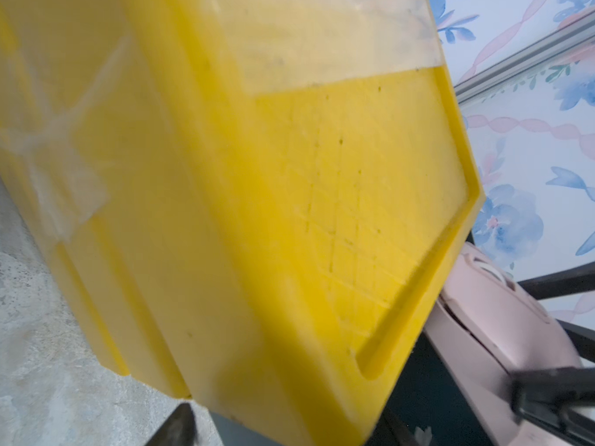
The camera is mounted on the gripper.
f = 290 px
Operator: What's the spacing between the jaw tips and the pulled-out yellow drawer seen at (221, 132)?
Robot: Approx. 8.3 centimeters.
